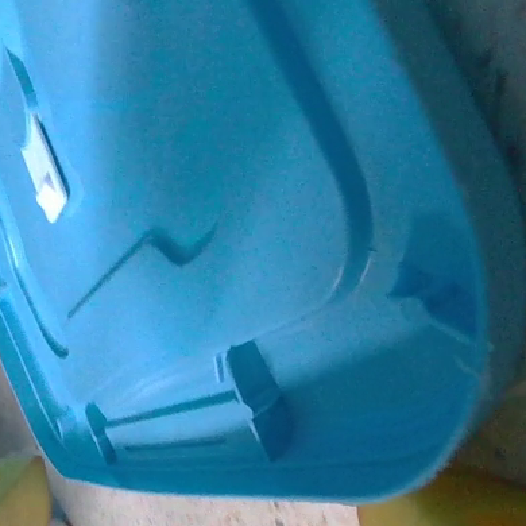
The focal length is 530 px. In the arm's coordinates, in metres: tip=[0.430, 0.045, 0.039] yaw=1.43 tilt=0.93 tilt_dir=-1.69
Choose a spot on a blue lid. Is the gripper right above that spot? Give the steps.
Blue lid: at (207, 200)
Where the gripper would land: (302, 422)
Error right in the picture ≈ -0.028 m
Error up in the picture ≈ 0.040 m
Picture right, in the arm's axes = (cos(yaw), sin(yaw)) = (cos(1.43), sin(1.43)) = (0.140, 0.990)
Picture up, in the arm's axes = (-sin(yaw), cos(yaw)) = (-0.990, 0.140)
Move = error right × picture right + error up × picture up = -0.028 × (0.140, 0.990) + 0.040 × (-0.990, 0.140) = (-0.044, -0.022) m
New position = tip + move = (0.430, 0.045) + (-0.044, -0.022) = (0.386, 0.023) m
Distance to move = √((-0.044)² + (-0.022)²) = 0.049 m
Lined up (within 0.02 m)? 0.049 ≥ 0.02, so no
